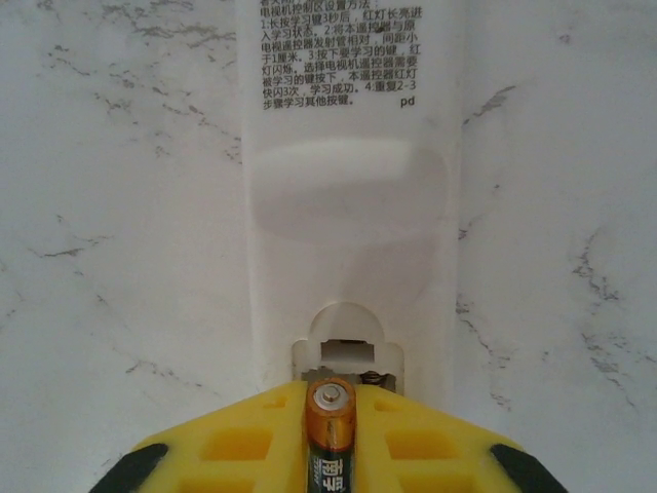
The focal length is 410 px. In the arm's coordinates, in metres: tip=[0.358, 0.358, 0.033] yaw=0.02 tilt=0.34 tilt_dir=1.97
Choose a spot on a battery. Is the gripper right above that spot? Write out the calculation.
Battery: pixel (331, 416)
Spot straight below the gripper: (330, 405)
Gap right in the image ~ 0.001 m
Gap up in the image ~ 0.004 m
Image right, in the arm's axes = (cos(yaw), sin(yaw)) = (cos(0.02), sin(0.02)) = (1.000, 0.020)
Image up, in the arm's axes = (-sin(yaw), cos(yaw)) = (-0.020, 1.000)
Move = gap right * image right + gap up * image up = 0.001 * (1.000, 0.020) + 0.004 * (-0.020, 1.000) = (0.001, 0.004) m
Target = tip + move = (0.358, 0.358) + (0.001, 0.004) = (0.359, 0.362) m
Distance to move = sqrt(0.001**2 + 0.004**2) = 0.004 m
Lined up (within 0.02 m)? 0.004 < 0.02, so yes
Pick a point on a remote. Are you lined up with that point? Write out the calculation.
Remote: pixel (349, 206)
Spot straight below the gripper: (330, 405)
Gap right in the image ~ 0.004 m
Gap up in the image ~ 0.045 m
Image right, in the arm's axes = (cos(yaw), sin(yaw)) = (cos(0.02), sin(0.02)) = (1.000, 0.020)
Image up, in the arm's axes = (-sin(yaw), cos(yaw)) = (-0.020, 1.000)
Move = gap right * image right + gap up * image up = 0.004 * (1.000, 0.020) + 0.045 * (-0.020, 1.000) = (0.003, 0.045) m
Target = tip + move = (0.358, 0.358) + (0.003, 0.045) = (0.361, 0.403) m
Distance to move = sqrt(0.003**2 + 0.045**2) = 0.045 m
Lined up (within 0.02 m)? 0.045 >= 0.02, so no
